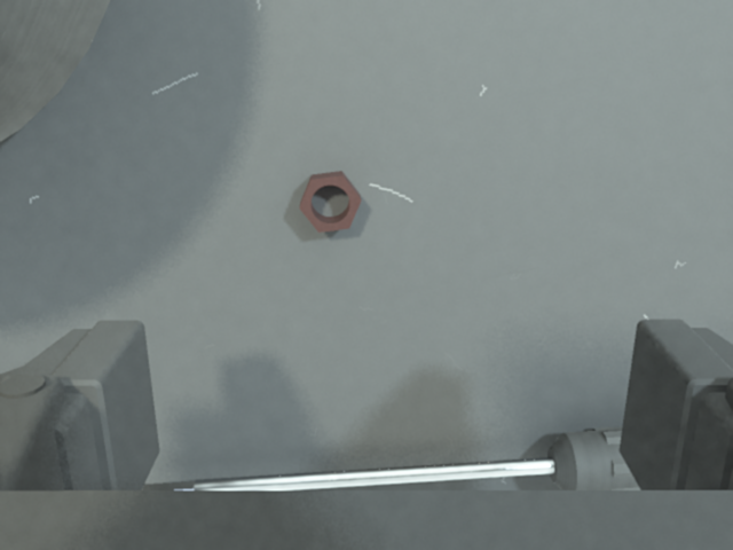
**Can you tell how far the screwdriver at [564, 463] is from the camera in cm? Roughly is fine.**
14cm

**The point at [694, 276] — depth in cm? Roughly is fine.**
14cm

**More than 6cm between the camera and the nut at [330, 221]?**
yes

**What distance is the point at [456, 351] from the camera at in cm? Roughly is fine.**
14cm

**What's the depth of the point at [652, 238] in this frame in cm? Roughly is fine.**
14cm

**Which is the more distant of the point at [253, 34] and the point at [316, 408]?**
the point at [316, 408]

